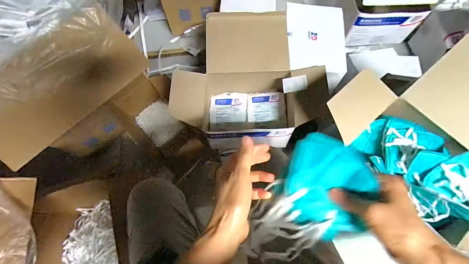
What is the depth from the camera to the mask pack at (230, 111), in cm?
84.5
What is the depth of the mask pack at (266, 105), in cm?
83.0
